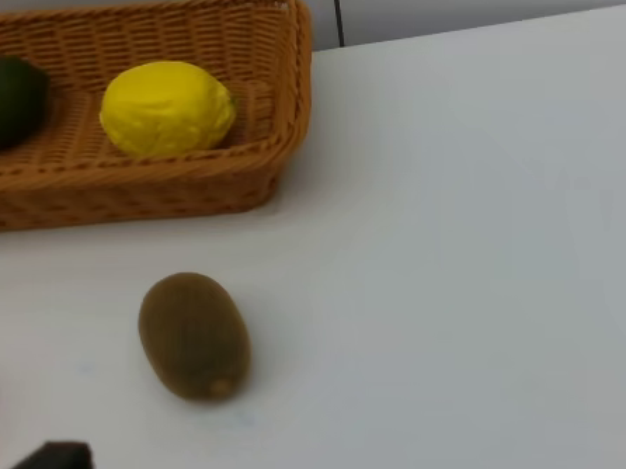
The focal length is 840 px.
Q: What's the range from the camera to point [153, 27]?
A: 66.5 centimetres.
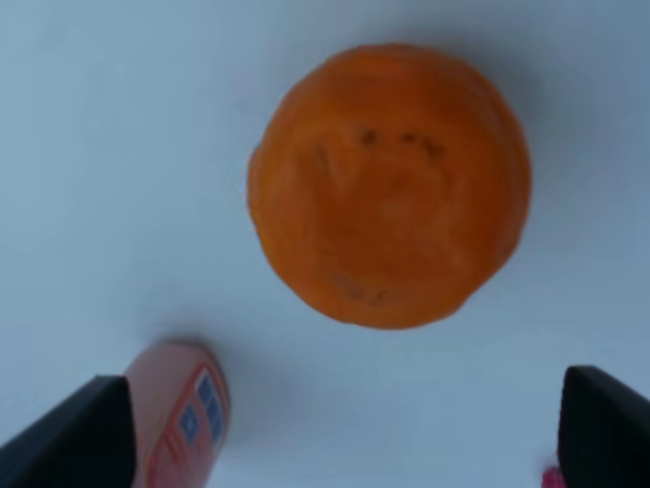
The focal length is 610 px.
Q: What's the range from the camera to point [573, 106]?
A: 19.7 centimetres.
